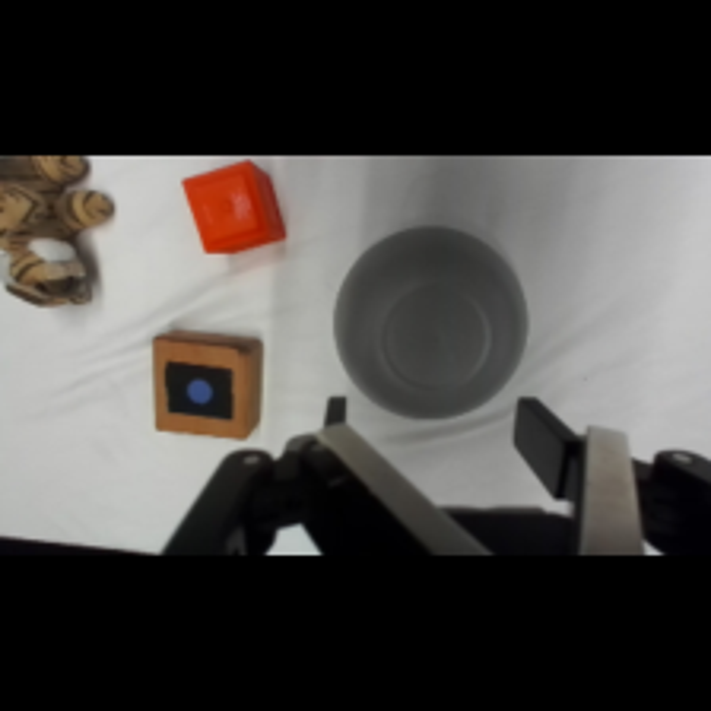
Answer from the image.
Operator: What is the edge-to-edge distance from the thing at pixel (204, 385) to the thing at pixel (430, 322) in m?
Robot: 0.075 m.
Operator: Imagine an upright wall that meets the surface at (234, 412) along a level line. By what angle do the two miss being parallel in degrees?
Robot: 88 deg.
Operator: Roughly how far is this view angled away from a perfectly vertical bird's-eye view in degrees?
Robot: 13 deg.
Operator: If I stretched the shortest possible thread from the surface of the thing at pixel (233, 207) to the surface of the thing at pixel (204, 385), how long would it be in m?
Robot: 0.077 m.
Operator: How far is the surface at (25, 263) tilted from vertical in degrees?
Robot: 75 deg.
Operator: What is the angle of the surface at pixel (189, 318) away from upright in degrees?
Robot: 90 deg.
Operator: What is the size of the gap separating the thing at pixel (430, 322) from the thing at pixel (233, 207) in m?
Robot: 0.060 m.
